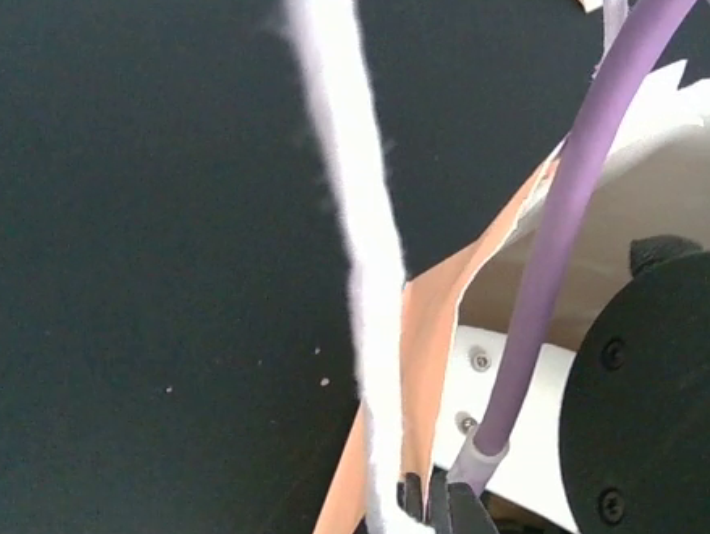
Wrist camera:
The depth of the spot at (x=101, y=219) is 34.7 centimeters.
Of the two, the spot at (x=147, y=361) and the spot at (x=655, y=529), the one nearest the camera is the spot at (x=655, y=529).
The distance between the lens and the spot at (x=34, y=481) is 29.8 centimeters.
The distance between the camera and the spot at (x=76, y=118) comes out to 36.1 centimeters.
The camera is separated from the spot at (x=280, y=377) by 34.4 centimeters.
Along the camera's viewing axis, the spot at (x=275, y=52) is 41.2 centimeters out.
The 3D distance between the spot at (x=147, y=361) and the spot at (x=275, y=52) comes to 20.8 centimeters.
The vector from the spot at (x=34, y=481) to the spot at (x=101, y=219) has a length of 13.2 centimeters.
